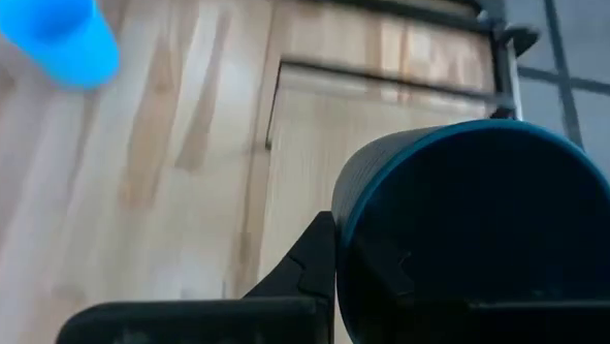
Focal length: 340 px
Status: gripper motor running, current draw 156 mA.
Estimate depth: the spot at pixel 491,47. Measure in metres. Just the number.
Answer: 0.528
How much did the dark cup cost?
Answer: Can't tell from the photo.
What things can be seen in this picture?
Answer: A dark cup by the black gripper, a bright blue cup-like object, a black metal rack or frame, a wooden surface and some grey tiles.
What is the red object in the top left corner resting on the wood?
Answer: It's bright blue, not red.
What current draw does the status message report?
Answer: The status message reports a current draw of 156 mA.
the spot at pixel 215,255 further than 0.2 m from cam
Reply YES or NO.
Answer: YES
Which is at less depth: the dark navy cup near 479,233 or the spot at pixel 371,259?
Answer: spot at pixel 371,259
